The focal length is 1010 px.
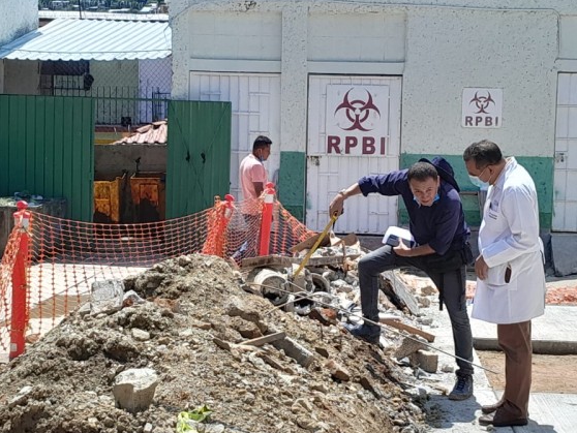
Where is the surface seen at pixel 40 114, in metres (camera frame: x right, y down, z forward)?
(-4.03, -1.67, 16.49)

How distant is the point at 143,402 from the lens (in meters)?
4.96

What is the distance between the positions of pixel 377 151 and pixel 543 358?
734 cm

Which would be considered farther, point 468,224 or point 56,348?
point 468,224

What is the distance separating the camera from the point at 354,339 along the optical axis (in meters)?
8.07

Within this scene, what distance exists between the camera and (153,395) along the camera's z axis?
5045 mm

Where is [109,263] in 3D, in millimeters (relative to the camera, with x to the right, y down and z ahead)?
(-2609, 677, 14714)

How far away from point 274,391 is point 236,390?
0.30 m

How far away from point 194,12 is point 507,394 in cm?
1091

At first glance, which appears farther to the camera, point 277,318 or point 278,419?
point 277,318

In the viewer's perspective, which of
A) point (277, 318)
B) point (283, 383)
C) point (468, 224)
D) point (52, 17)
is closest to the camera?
point (283, 383)

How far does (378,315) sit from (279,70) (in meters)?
8.20

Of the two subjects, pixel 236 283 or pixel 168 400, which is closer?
pixel 168 400

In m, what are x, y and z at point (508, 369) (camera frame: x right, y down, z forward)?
(1.50, 1.04, 6.87)

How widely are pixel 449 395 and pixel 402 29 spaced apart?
31.7 ft

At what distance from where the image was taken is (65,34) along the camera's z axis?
18.2m

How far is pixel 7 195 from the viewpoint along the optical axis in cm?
1638

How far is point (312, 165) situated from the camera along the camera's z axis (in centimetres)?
1627

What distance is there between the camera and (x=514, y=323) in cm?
679

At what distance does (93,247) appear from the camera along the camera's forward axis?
1607cm

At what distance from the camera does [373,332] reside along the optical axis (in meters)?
8.23

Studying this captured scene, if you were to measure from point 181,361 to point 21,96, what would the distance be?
11836 mm

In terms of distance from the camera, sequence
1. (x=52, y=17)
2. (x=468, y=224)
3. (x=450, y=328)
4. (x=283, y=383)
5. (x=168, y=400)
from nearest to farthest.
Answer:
(x=168, y=400), (x=283, y=383), (x=450, y=328), (x=468, y=224), (x=52, y=17)
